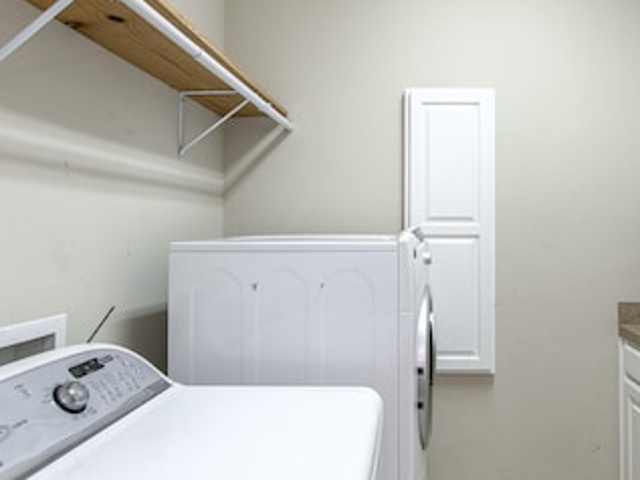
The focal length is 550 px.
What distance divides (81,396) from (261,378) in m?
0.50

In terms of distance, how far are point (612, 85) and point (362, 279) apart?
1.69 m

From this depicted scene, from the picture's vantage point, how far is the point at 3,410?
3.32 ft

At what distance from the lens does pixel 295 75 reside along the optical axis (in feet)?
8.47

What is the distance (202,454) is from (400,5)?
7.11 feet

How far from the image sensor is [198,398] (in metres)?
1.31

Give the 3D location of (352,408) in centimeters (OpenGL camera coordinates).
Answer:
(8, -36, -119)

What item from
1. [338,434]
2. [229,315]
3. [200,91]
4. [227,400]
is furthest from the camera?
[200,91]

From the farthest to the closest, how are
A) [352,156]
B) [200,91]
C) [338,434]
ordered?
1. [352,156]
2. [200,91]
3. [338,434]

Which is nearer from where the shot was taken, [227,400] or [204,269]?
[227,400]

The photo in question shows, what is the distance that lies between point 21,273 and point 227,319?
49cm

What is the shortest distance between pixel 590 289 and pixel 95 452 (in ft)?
6.85

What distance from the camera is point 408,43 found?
8.13 ft

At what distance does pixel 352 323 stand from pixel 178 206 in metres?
0.96

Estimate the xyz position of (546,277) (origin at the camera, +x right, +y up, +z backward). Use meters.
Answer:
(1.05, -0.17, -2.37)

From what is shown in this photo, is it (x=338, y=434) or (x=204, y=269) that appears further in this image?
(x=204, y=269)

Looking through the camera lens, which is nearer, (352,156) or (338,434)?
(338,434)

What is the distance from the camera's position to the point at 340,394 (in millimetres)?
1287

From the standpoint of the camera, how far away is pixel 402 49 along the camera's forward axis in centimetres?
248

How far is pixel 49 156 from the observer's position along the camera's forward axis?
1.43 metres

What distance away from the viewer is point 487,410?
2.41 m

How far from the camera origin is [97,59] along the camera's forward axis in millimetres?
1620

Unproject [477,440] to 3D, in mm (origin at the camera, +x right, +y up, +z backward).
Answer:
(727, -915, -2408)
